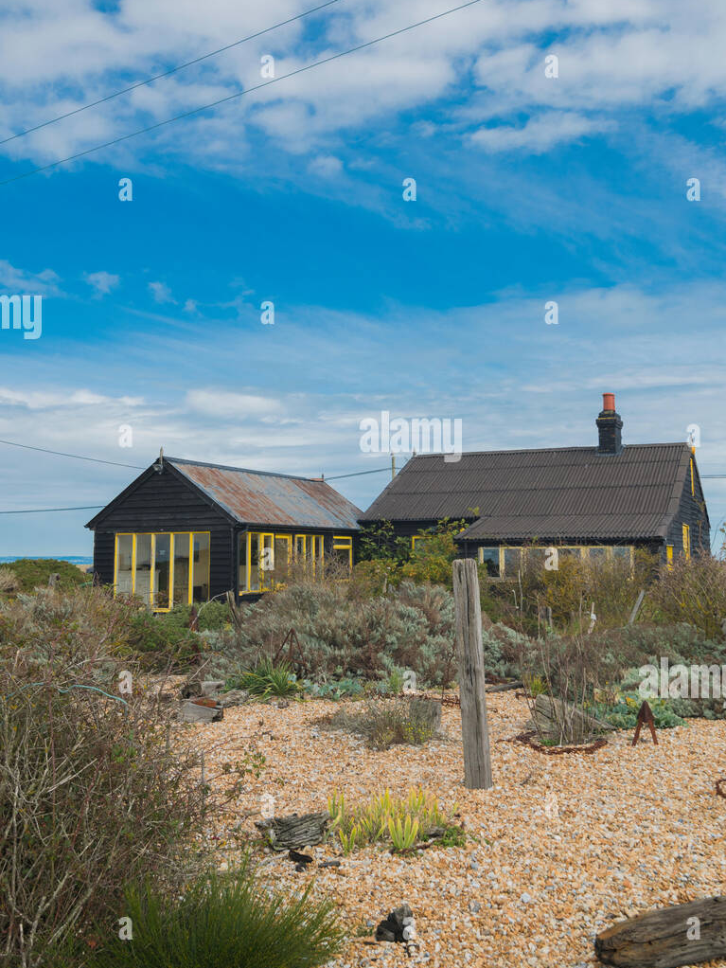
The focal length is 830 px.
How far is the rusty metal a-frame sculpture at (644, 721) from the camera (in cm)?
728.5
